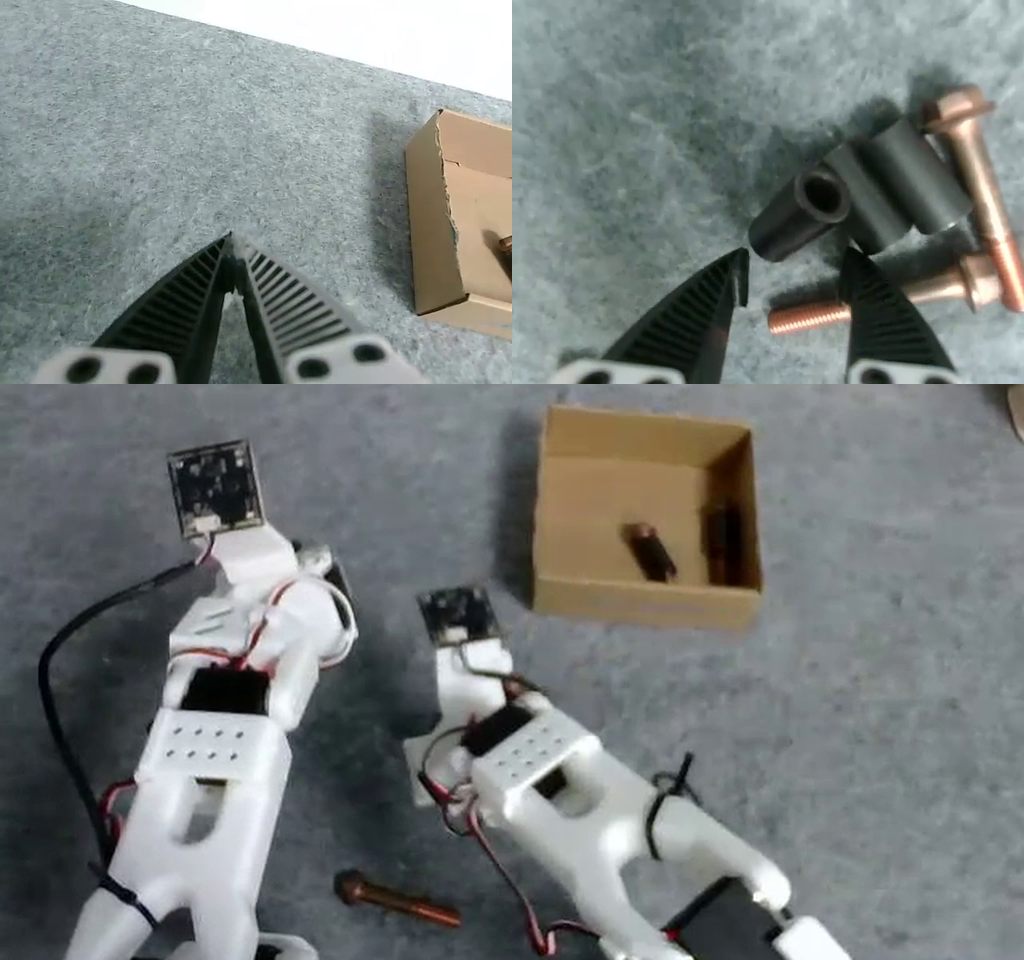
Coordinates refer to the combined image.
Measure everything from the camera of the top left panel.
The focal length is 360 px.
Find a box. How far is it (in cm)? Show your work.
Pixel: (435, 232)
Edge pixels: (458, 112), (458, 325)
Apparent size = 325 − 112 = 213 px
Physical size ≈ 15.5 cm
Distance = focal length × physical size ÷ apparent size = 360 × 15.5 ÷ 213 = 26.2 cm
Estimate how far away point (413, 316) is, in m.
0.242
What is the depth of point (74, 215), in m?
0.233
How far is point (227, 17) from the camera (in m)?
0.352
